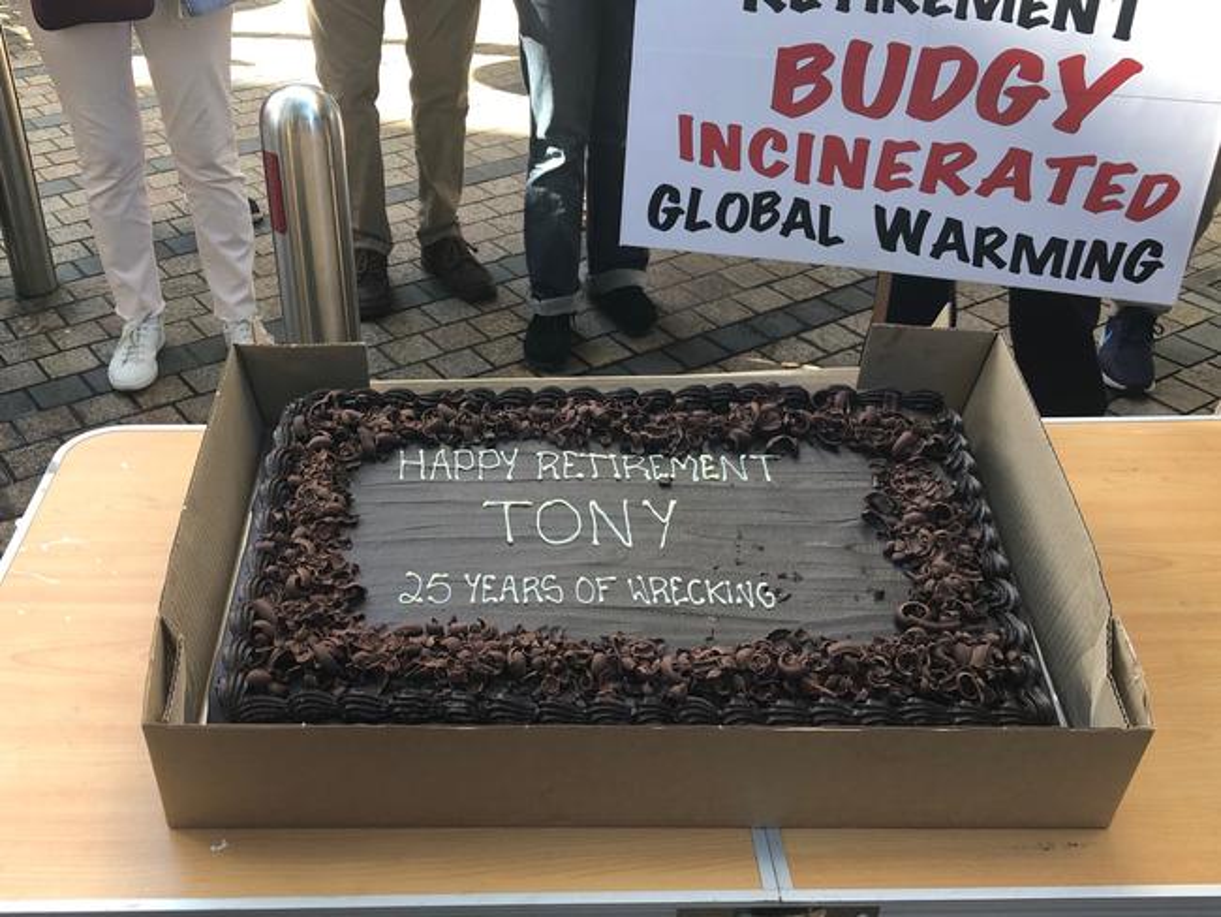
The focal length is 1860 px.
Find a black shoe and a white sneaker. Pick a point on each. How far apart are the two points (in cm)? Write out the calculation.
Black shoe: at (1129, 350), depth ≈ 370.0 cm
White sneaker: at (138, 354), depth ≈ 361.2 cm
Offset in the image plane ≈ 195.5 cm
Depth offset = 370.0 - 361.2 = 8.8 cm
Straight-line distance = √(offset in the image plane² + depth offset²) = √(195.5² + 8.8²) = 195.7 cm
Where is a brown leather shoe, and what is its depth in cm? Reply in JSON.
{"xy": [459, 269], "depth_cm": 399.8}
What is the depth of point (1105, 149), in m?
2.46
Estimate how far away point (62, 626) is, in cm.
221.4
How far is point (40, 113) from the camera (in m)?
4.90
